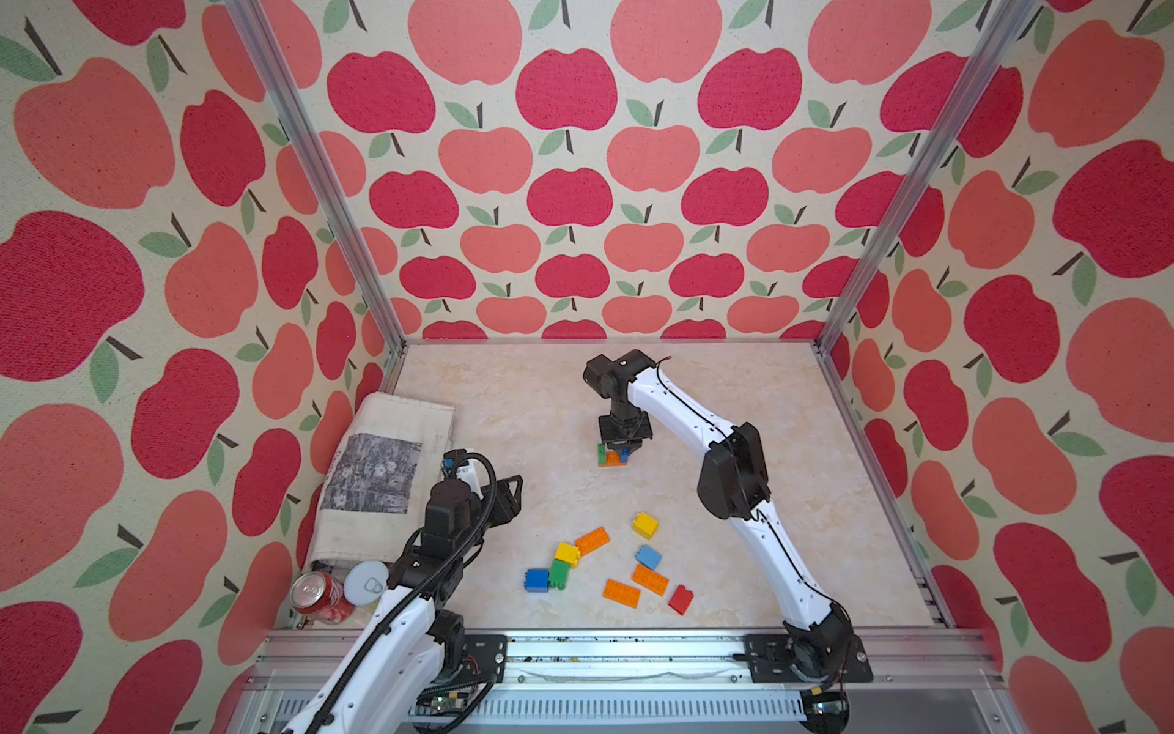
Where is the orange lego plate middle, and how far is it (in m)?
(644, 576), 0.834 m
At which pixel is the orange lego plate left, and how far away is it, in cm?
(595, 541), 88.0 cm
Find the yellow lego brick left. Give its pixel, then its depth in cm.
(570, 553), 84.4 cm
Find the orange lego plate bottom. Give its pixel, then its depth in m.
(623, 595), 0.812 m
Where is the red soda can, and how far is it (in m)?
(329, 596), 0.730 m
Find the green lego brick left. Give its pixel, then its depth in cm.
(559, 570), 83.2 cm
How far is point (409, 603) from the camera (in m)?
0.551
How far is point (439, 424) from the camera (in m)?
1.008
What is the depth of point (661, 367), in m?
1.181
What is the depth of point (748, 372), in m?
1.168
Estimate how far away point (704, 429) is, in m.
0.655
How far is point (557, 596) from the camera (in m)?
0.817
